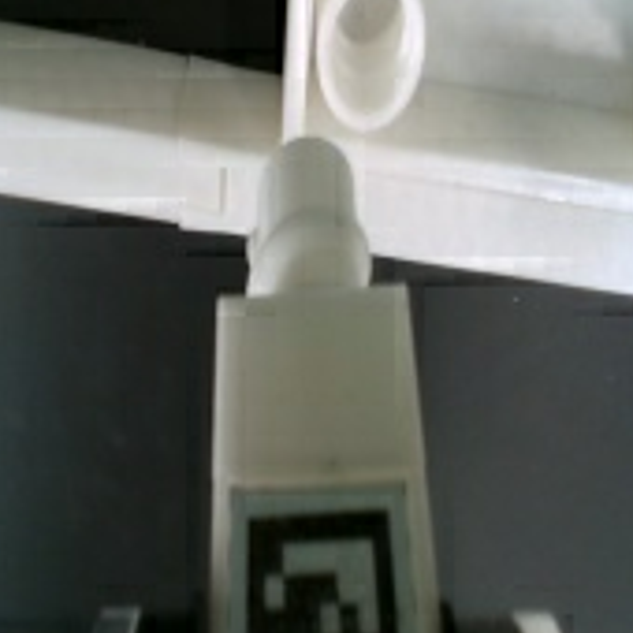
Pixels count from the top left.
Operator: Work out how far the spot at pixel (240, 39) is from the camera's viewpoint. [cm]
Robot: 21.0 cm
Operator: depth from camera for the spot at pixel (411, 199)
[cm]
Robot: 20.7 cm
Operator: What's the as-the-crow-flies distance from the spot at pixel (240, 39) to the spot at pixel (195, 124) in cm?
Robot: 2.7 cm
